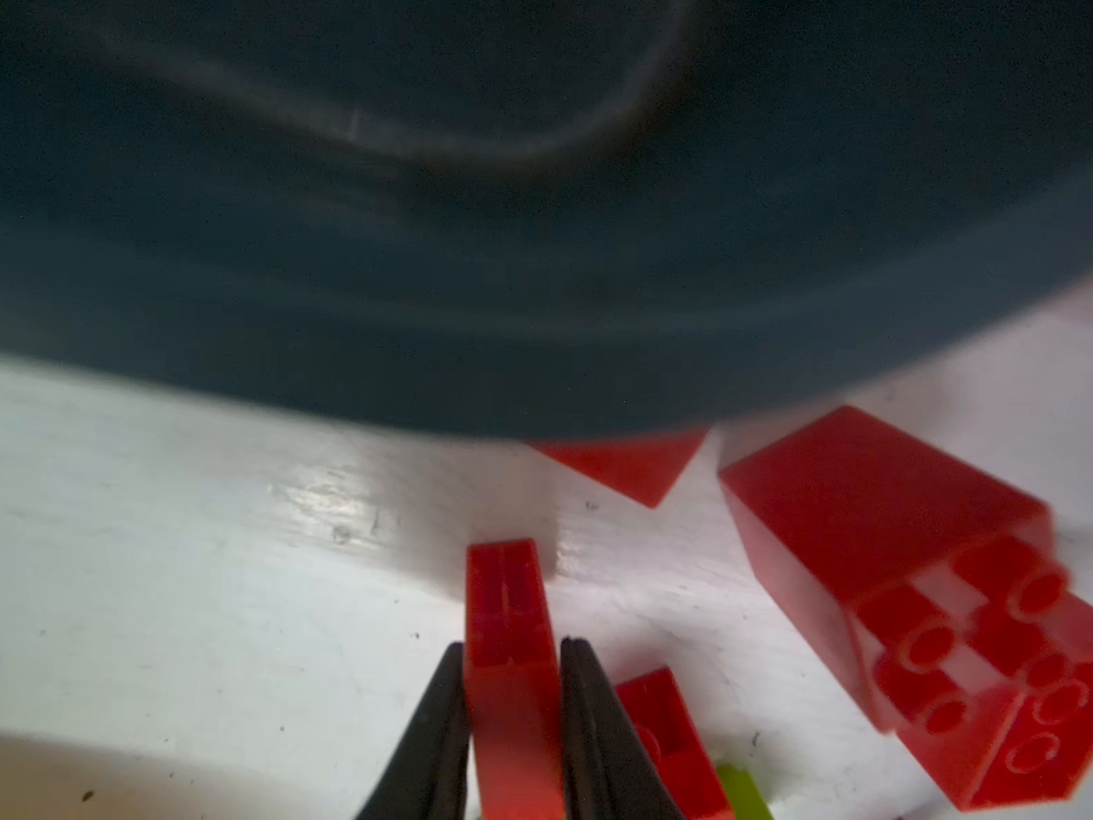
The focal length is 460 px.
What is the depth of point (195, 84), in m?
0.066
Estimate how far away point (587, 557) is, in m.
0.106
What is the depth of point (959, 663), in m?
0.075
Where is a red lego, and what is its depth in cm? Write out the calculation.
Position in the image: (512, 670)
Edge pixels: (465, 687), (559, 678)
Span in pixels = √((559 - 465)² + (687 - 678)²) = 94 px
Actual span ≈ 1.5 cm
Distance from the camera = focal length · actual span / span in pixels = 460 · 1.5 / 94 = 7.3 cm
